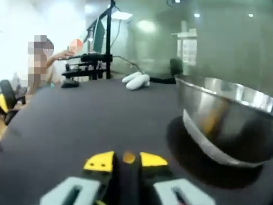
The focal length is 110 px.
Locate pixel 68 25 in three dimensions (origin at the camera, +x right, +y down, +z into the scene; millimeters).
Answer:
(-1862, -2192, 2132)

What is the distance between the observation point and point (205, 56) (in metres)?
0.44

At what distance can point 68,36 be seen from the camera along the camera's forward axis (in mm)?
2327

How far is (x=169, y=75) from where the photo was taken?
69.3 cm

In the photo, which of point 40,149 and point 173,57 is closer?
point 40,149

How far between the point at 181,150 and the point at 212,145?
0.218 feet

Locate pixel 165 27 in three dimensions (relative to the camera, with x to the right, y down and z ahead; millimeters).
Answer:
(198, -479, 595)

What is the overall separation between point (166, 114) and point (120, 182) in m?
0.18

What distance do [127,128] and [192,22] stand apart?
0.61 metres

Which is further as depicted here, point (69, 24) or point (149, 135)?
point (69, 24)

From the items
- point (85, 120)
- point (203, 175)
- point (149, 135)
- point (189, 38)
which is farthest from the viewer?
point (189, 38)

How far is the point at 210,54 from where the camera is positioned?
16.17 inches

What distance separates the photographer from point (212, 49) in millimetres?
392

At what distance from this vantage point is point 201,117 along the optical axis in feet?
0.26

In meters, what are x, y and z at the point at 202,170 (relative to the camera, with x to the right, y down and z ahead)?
(0.080, 0.080, 0.098)

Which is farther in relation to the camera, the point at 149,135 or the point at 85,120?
the point at 85,120

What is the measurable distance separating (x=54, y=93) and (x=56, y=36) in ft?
10.45

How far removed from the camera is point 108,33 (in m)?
0.73

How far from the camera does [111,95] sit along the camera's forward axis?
14.17 inches

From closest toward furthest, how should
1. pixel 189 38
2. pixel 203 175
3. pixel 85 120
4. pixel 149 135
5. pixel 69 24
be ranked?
pixel 203 175
pixel 149 135
pixel 85 120
pixel 189 38
pixel 69 24

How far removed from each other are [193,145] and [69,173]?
0.542ft

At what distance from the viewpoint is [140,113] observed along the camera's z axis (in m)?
0.25

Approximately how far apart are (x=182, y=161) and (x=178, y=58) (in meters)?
0.61
